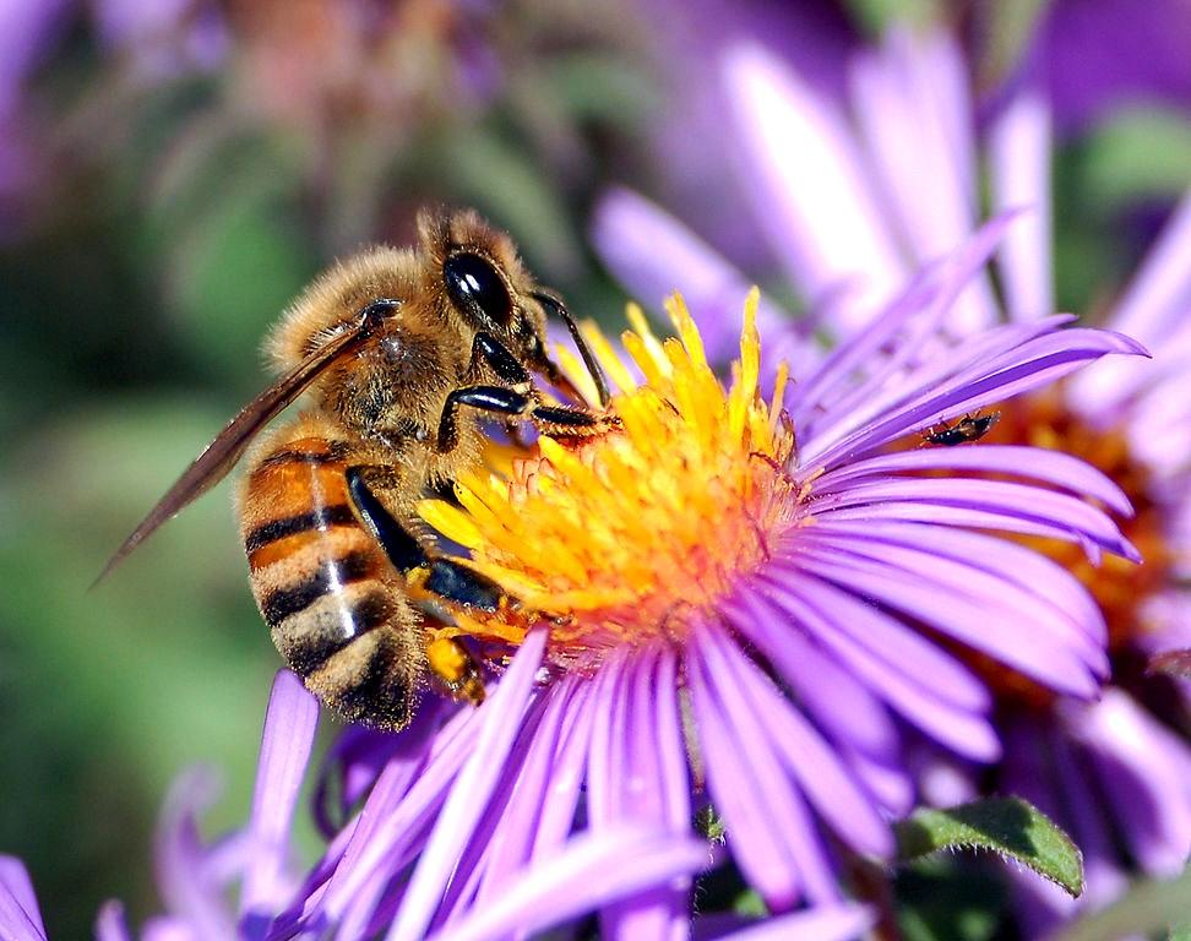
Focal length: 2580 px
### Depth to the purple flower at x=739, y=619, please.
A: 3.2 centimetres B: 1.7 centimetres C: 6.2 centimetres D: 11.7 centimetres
C

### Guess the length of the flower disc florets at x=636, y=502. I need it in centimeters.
1.0 centimetres

